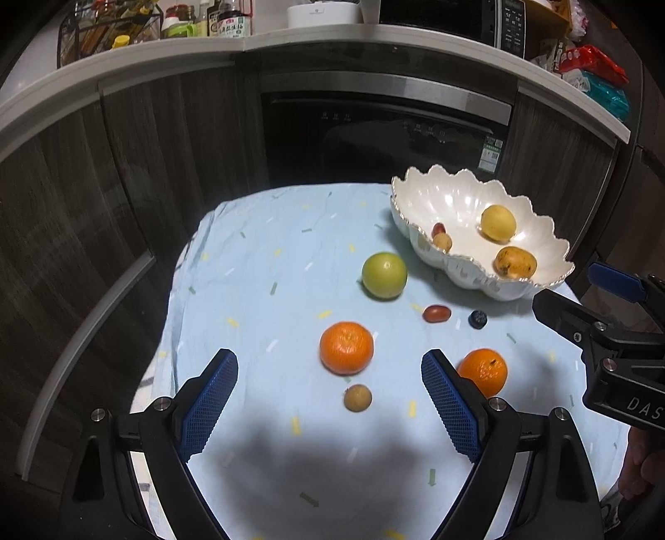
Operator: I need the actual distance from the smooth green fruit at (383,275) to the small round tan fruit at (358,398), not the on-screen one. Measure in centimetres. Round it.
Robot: ~12 cm
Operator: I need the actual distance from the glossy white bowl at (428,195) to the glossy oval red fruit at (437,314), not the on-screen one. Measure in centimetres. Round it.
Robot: ~22 cm
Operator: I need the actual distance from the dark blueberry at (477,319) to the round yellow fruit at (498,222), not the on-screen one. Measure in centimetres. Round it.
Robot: ~17 cm
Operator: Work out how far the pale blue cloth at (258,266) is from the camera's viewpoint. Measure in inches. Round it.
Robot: ~12 in
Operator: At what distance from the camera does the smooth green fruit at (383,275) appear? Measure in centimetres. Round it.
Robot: ~25 cm
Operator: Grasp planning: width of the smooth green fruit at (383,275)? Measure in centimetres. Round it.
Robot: ~5 cm
